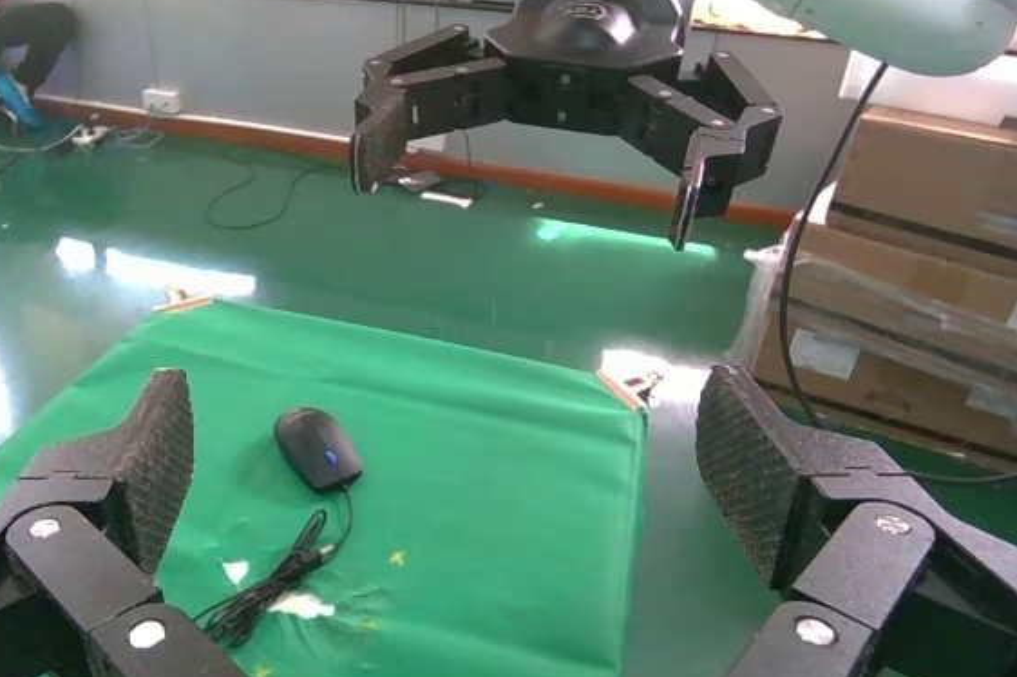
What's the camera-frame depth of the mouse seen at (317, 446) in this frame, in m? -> 0.724 metres
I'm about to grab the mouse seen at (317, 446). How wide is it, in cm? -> 6.0 centimetres
